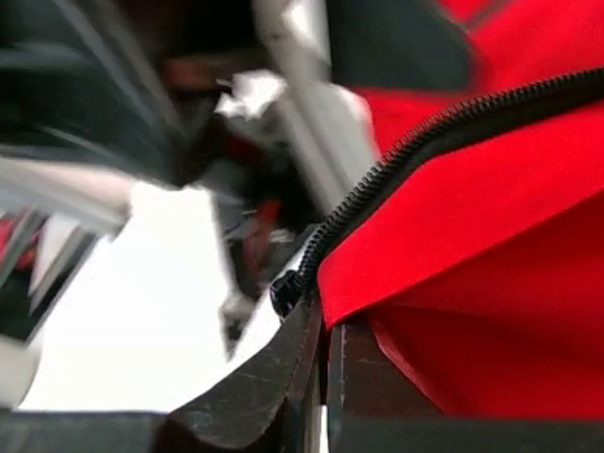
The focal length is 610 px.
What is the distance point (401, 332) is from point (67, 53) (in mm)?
101

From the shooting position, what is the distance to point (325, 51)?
0.215 meters

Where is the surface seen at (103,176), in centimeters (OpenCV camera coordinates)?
(-24.6, -6.3, 78.3)

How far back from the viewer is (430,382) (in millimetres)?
136

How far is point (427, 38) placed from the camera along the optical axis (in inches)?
6.81

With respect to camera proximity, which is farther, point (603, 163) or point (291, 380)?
point (603, 163)

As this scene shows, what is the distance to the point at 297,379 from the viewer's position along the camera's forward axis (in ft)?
0.300

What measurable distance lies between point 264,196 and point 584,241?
35.3 cm

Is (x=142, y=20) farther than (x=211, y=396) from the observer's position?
Yes

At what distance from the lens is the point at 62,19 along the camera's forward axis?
145mm

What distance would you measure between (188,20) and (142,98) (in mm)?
92

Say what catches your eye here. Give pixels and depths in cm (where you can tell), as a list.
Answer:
- jacket [590, 219]: 14.3 cm
- zipper teeth [468, 110]

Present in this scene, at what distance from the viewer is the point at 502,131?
0.453 ft

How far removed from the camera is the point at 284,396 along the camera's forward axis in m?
0.084

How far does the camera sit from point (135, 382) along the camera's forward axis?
1.844ft

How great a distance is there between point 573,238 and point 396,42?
81 millimetres

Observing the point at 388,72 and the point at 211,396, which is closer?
the point at 211,396

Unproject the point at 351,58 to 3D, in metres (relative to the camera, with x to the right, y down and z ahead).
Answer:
(0.017, -0.056, 0.204)
